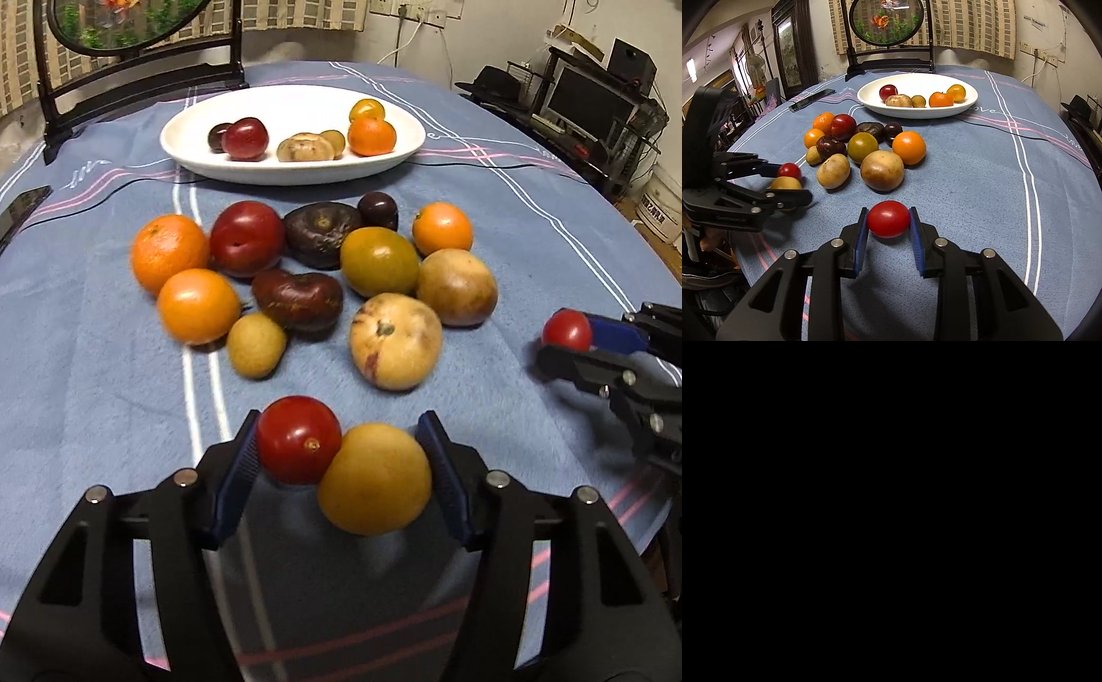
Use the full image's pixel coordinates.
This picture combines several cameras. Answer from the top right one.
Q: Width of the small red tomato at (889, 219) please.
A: approximately 1.2 in
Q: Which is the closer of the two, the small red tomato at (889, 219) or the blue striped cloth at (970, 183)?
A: the small red tomato
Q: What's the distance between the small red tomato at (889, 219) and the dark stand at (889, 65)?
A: approximately 25.1 in
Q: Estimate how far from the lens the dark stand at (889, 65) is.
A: approximately 21.7 in
